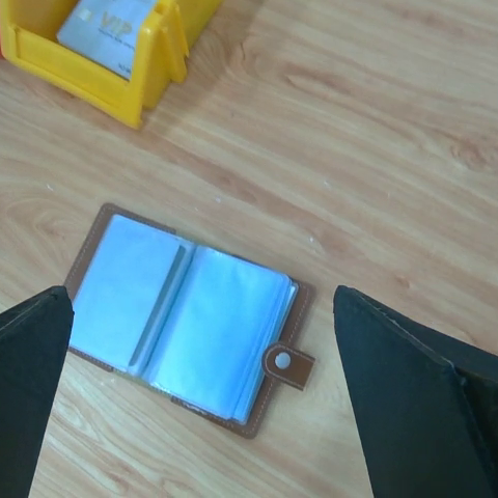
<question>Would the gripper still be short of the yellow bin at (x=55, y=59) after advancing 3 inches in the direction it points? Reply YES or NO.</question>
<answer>YES</answer>
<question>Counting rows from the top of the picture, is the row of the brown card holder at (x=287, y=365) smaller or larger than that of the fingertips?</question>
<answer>The row number is larger for the brown card holder at (x=287, y=365).</answer>
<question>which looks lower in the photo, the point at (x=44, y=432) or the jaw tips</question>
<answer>The point at (x=44, y=432) is lower in the photo.</answer>
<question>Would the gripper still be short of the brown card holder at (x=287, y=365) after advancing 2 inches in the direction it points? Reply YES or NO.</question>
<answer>NO</answer>
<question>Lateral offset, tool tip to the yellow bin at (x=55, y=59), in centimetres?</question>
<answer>About 9.5 centimetres to the left.</answer>
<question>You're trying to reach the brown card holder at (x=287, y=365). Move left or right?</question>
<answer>It's right for the brown card holder at (x=287, y=365).</answer>
